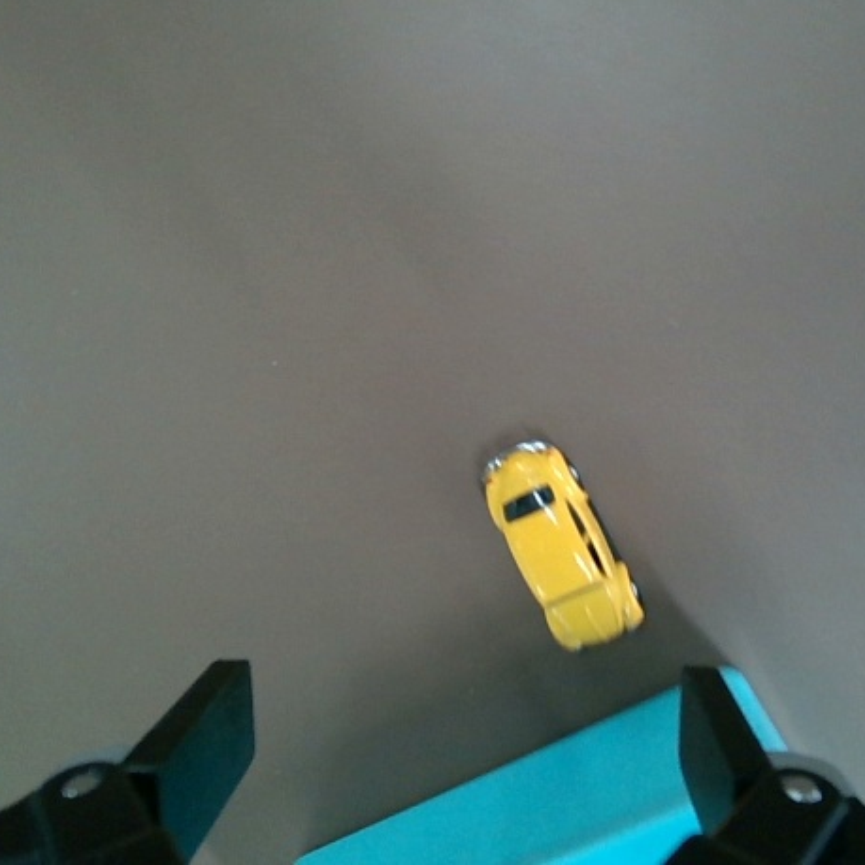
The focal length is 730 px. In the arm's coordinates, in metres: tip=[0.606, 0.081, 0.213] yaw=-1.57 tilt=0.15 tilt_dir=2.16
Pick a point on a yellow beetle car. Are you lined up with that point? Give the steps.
Yellow beetle car: at (539, 505)
Where the gripper would land: (545, 458)
Gap right in the picture ~ -0.002 m
Gap up in the picture ~ -0.019 m
Picture right, in the arm's axes = (cos(yaw), sin(yaw)) = (cos(-1.57), sin(-1.57)) = (0.001, -1.000)
Picture up, in the arm's axes = (-sin(yaw), cos(yaw)) = (1.000, 0.001)
Move = gap right * picture right + gap up * picture up = -0.002 * (0.001, -1.000) + (-0.019) * (1.000, 0.001) = (-0.019, 0.002) m
Target = tip + move = (0.606, 0.081) + (-0.019, 0.002) = (0.587, 0.083) m
Distance to move = sqrt((-0.019)**2 + 0.002**2) = 0.019 m
Lined up (within 0.02 m)? 0.019 < 0.02, so yes
